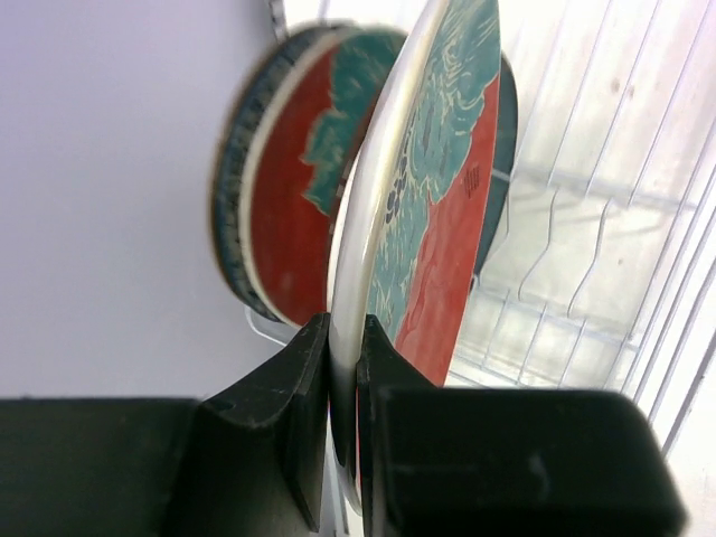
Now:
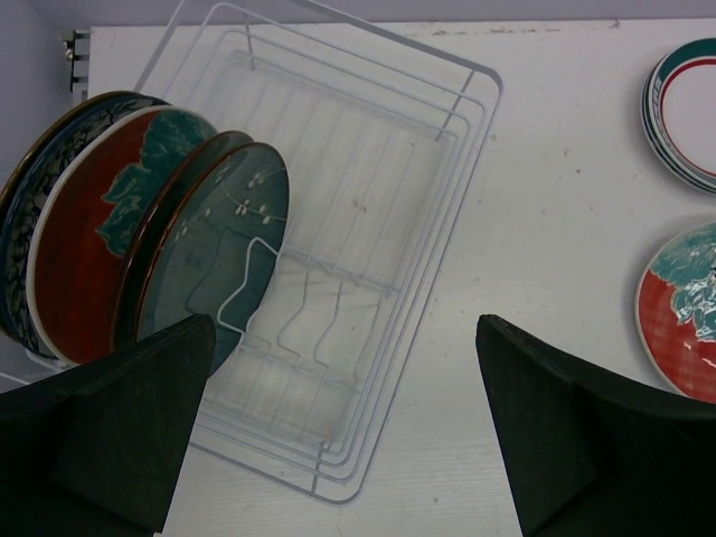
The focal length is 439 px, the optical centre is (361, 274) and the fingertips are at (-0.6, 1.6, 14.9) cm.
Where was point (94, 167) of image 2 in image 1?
[285, 125]
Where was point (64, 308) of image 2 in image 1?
[290, 279]
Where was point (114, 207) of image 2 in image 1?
[316, 166]
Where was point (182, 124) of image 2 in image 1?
[372, 47]
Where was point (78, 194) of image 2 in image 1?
[276, 161]
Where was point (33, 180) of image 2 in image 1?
[233, 158]
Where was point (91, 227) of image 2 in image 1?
[297, 194]
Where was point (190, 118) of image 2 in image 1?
[380, 37]
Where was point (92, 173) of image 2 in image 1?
[284, 134]
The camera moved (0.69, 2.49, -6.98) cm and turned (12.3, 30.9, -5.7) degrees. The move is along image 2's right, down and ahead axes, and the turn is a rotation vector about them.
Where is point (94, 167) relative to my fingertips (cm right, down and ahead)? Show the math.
In image 1: (285, 125)
Lens distortion: small
With the camera's turn undone = (285, 125) rotated by (-12.3, -30.9, 5.7) degrees = (14, 179)
Parallax in x = 14 − 94 = -80 px
Pixels from centre = 14 − 361 = -347 px
Depth = (focal length × move right − pixels from centre × move ahead) ÷ parallax = (439 × 0.69 − (-347) × (-6.98)) ÷ (-80) = (302.91 − 2422.06) ÷ (-80) = -2119.15 ÷ (-80) = 26.5 cm
Right of the camera ≈ -16.3 cm
Down from the camera ≈ -6.5 cm
From the fingertips = (right, down, depth) − fingertips = (-16.3, -6.5, 26.5) − (-0.6, 1.6, 14.9) = (-15.7, -8.1, 11.6) cm
Between the fingers? no
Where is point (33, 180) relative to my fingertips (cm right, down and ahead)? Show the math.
In image 1: (233, 158)
Lens distortion: small
With the camera's turn undone = (233, 158) rotated by (-12.3, -30.9, 5.7) degrees = (-82, 201)
Parallax in x = -82 − 33 = -115 px
Pixels from centre = -82 − 361 = -443 px
Depth = (focal length × move right − pixels from centre × move ahead) ÷ parallax = (439 × 0.69 − (-443) × (-6.98)) ÷ (-115) = (302.91 − 3092.14) ÷ (-115) = -2789.23 ÷ (-115) = 24.3 cm
Right of the camera ≈ -18.5 cm
Down from the camera ≈ -5.3 cm
From the fingertips = (right, down, depth) − fingertips = (-18.5, -5.3, 24.3) − (-0.6, 1.6, 14.9) = (-17.9, -6.9, 9.4) cm
Between the fingers? no
